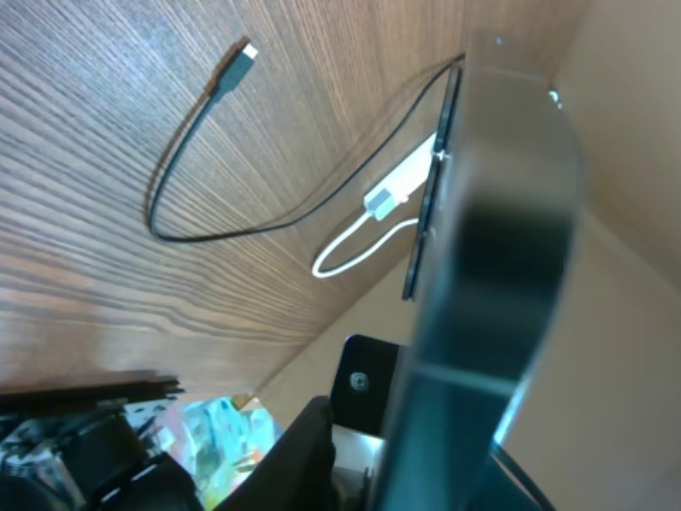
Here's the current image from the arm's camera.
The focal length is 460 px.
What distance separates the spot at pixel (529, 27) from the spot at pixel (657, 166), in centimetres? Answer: around 35.3 cm
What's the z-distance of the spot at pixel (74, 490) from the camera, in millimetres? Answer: around 429 mm
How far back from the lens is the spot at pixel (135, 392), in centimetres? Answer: around 52.4 cm
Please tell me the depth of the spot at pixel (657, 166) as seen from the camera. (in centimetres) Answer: around 68.7 cm
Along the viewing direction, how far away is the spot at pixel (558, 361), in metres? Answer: around 0.880 m
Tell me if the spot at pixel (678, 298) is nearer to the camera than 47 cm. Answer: no
